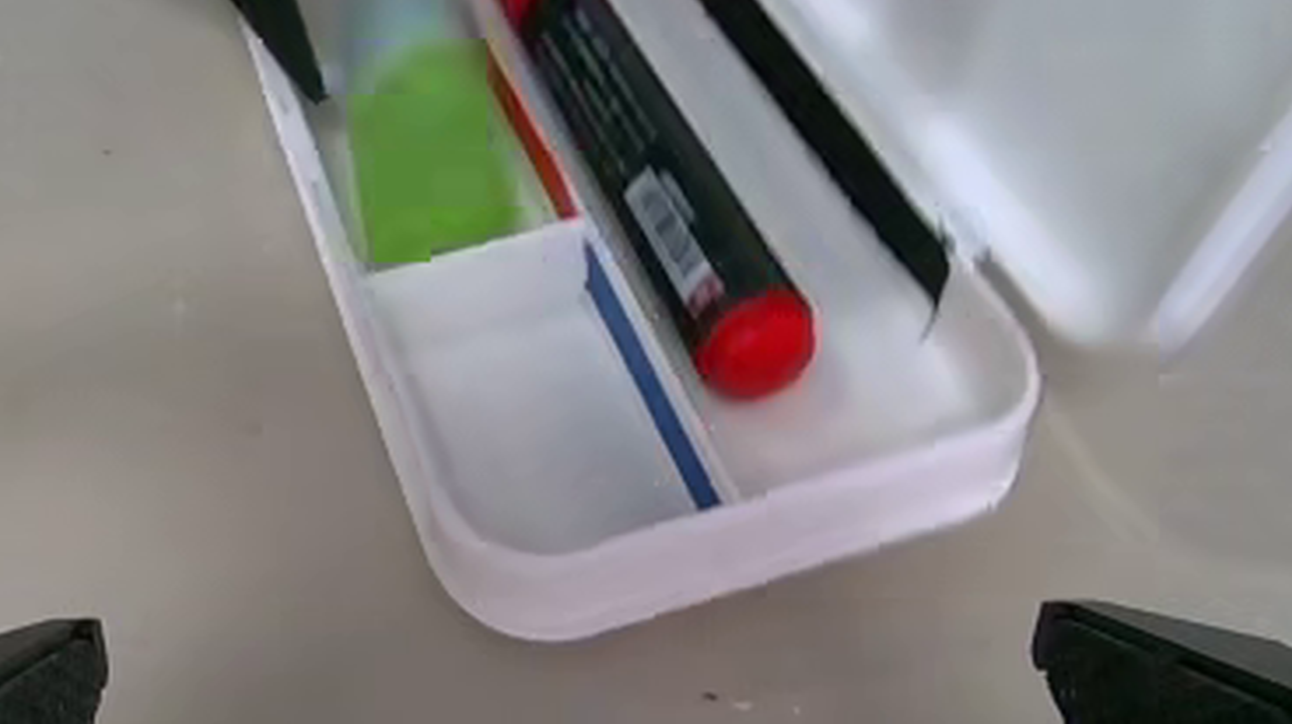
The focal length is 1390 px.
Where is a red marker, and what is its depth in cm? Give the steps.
Location: (646, 194)
Edge pixels: (597, 180), (689, 129)
Size in the image = sqrt((689 - 597)^2 + (180 - 129)^2) = 105 px
Real size ≈ 1.7 cm
Depth = focal length * real size / size in the image = 1390 * 1.7 / 105 = 22.5 cm
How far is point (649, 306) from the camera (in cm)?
22.9
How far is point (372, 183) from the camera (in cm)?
24.3
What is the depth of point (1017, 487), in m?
0.219
